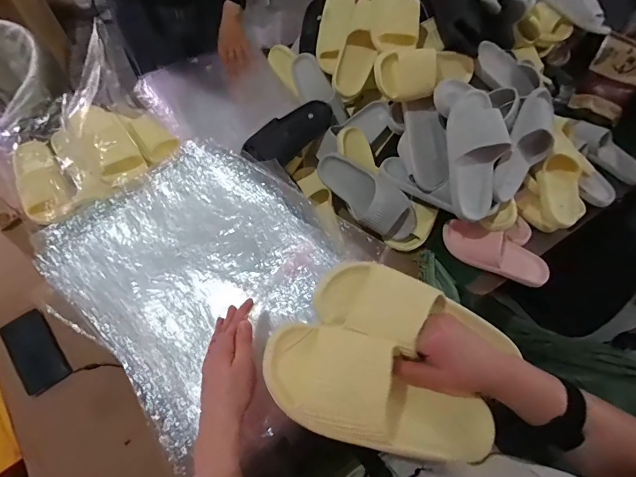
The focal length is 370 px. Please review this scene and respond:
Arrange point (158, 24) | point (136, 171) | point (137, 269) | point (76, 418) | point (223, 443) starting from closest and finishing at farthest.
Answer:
1. point (223, 443)
2. point (137, 269)
3. point (76, 418)
4. point (136, 171)
5. point (158, 24)

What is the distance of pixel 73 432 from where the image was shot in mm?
691

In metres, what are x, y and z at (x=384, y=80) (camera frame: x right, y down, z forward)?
(0.146, -0.348, 0.814)

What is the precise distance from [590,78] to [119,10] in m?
1.529

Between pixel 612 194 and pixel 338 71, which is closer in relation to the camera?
pixel 338 71

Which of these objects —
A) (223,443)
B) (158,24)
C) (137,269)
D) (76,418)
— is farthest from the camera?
(158,24)

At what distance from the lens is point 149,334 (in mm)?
525

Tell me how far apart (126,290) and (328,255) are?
309 mm

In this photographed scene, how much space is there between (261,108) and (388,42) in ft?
1.252

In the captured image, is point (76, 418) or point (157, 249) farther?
point (76, 418)

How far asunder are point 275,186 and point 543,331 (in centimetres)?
93.9

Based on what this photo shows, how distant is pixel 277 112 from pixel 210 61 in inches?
13.97

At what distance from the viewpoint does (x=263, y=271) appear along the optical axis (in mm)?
582

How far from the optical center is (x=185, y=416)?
48.0 centimetres

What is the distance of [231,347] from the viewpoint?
44.6 centimetres

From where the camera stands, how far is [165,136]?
99.5 centimetres

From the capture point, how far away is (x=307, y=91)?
1059 millimetres

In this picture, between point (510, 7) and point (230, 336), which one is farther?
point (510, 7)

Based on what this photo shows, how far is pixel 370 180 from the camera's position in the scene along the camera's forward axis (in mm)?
861

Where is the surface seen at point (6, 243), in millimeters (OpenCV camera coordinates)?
(-719, 12, 855)

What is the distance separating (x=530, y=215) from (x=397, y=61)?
54.7 cm

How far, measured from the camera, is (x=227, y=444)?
38.7 centimetres

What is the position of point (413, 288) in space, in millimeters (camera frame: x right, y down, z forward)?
(121, 64, 468)
